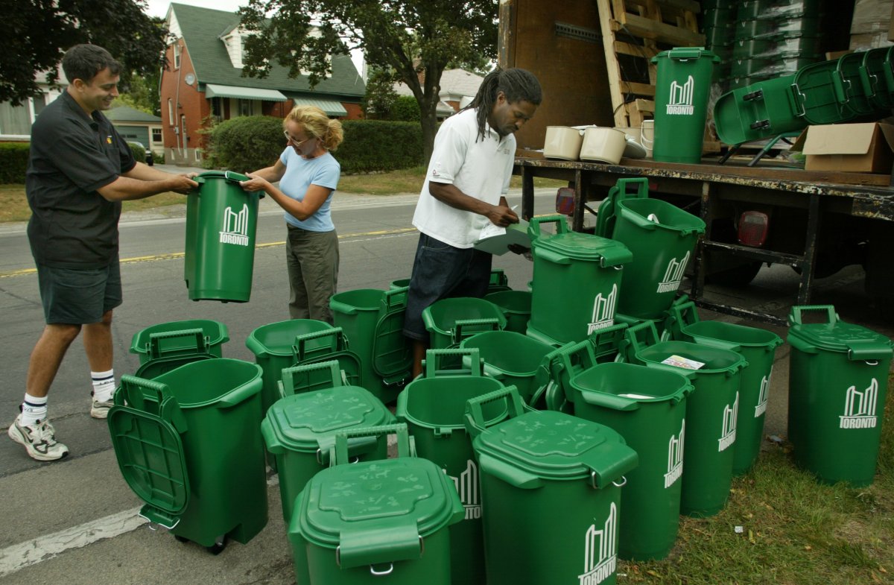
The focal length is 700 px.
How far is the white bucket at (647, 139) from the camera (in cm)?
534.8
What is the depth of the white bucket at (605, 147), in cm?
489.5
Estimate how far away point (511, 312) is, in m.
3.969
